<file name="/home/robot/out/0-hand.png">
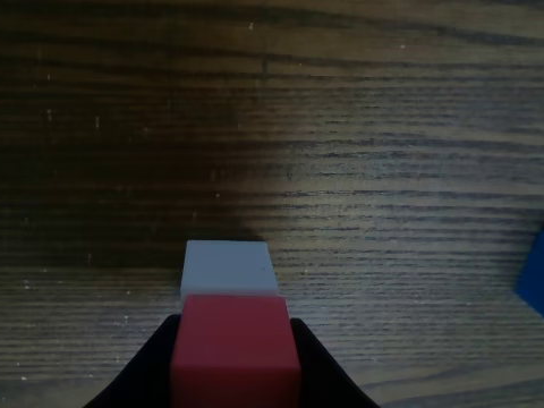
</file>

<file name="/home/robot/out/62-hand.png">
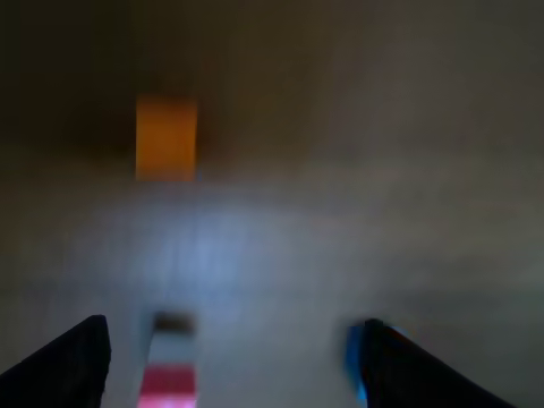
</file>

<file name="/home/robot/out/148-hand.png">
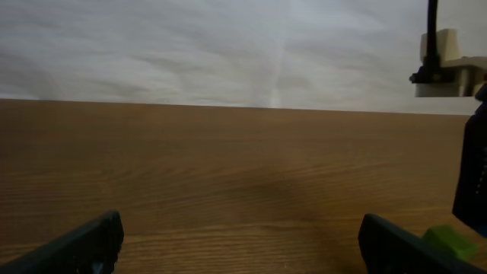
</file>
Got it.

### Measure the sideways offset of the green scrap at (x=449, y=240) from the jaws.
right 0.187 m

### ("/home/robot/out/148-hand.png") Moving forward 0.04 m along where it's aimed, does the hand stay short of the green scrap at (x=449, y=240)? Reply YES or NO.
YES

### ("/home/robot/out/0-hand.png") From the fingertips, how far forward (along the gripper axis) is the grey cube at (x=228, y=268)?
0.014 m

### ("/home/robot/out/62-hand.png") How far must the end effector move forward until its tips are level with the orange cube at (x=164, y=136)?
0.088 m

